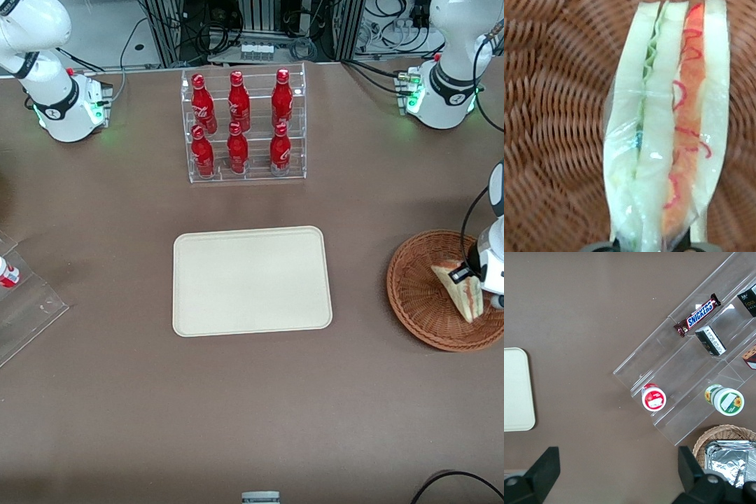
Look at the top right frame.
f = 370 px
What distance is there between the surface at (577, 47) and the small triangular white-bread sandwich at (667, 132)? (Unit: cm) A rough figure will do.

About 13 cm, straight-line.

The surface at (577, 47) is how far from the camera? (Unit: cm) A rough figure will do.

Depth: 25 cm.

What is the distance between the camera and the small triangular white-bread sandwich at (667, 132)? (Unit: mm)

Depth: 147 mm.

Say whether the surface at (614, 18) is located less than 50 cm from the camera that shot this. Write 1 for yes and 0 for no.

1

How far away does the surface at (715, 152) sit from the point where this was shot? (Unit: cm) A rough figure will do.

I'd say 14 cm.

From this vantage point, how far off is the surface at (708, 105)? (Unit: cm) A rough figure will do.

Roughly 15 cm from the viewpoint.

